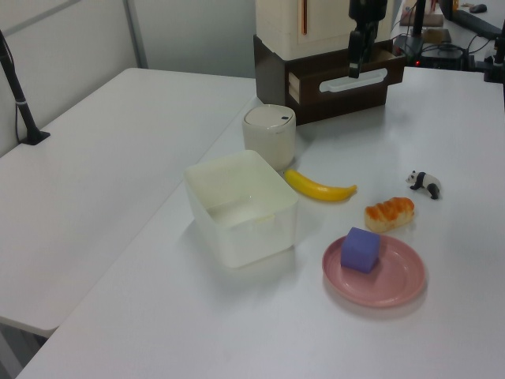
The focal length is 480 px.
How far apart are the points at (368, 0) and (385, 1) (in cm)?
3.6
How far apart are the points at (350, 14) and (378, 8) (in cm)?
5.8
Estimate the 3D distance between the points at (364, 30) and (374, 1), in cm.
5.8
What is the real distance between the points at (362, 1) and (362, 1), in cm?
0.2
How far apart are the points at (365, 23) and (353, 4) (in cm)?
4.5
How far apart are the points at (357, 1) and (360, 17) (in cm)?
3.1
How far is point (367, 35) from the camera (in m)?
0.99
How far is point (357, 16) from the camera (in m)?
0.96
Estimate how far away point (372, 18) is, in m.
0.96
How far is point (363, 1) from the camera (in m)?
0.95
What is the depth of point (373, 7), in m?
0.94
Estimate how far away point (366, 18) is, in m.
0.96
